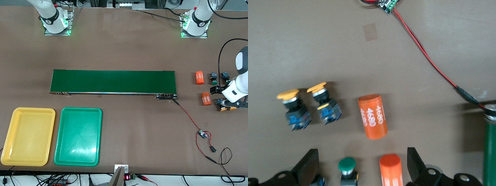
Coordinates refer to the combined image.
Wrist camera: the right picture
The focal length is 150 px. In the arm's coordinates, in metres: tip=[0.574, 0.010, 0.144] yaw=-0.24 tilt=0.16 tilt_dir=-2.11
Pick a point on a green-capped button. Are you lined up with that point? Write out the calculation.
Green-capped button: pixel (347, 166)
Where the gripper would land: (370, 113)
Error right in the picture ~ -0.054 m
Error up in the picture ~ -0.128 m
Picture right, in the arm's axes = (cos(yaw), sin(yaw)) = (cos(-0.24), sin(-0.24)) = (0.971, -0.238)
Picture up, in the arm's axes = (-sin(yaw), cos(yaw)) = (0.238, 0.971)
Move = error right * picture right + error up * picture up = -0.054 * (0.971, -0.238) + (-0.128) * (0.238, 0.971) = (-0.083, -0.111) m
Target = tip + move = (0.574, 0.010) + (-0.083, -0.111) = (0.491, -0.101) m
Distance to move = sqrt((-0.083)**2 + (-0.111)**2) = 0.139 m
Lined up (within 0.02 m)? 0.139 >= 0.02, so no
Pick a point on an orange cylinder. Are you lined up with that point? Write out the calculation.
Orange cylinder: pixel (391, 169)
Where the gripper would land: (370, 113)
Error right in the picture ~ 0.040 m
Error up in the picture ~ -0.123 m
Picture right, in the arm's axes = (cos(yaw), sin(yaw)) = (cos(-0.24), sin(-0.24)) = (0.971, -0.238)
Picture up, in the arm's axes = (-sin(yaw), cos(yaw)) = (0.238, 0.971)
Move = error right * picture right + error up * picture up = 0.040 * (0.971, -0.238) + (-0.123) * (0.238, 0.971) = (0.010, -0.129) m
Target = tip + move = (0.574, 0.010) + (0.010, -0.129) = (0.584, -0.119) m
Distance to move = sqrt(0.010**2 + (-0.129)**2) = 0.129 m
Lined up (within 0.02 m)? 0.129 >= 0.02, so no
